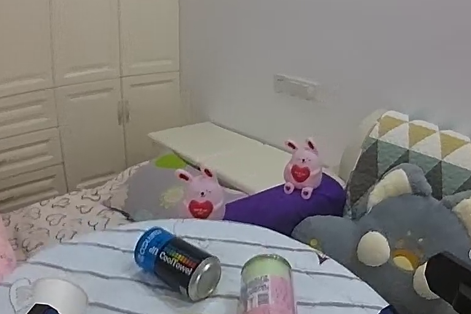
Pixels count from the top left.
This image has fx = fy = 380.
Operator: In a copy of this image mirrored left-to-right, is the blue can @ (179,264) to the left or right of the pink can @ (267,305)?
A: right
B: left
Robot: A: right
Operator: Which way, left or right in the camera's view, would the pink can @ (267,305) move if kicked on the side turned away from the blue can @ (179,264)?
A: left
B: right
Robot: A: left
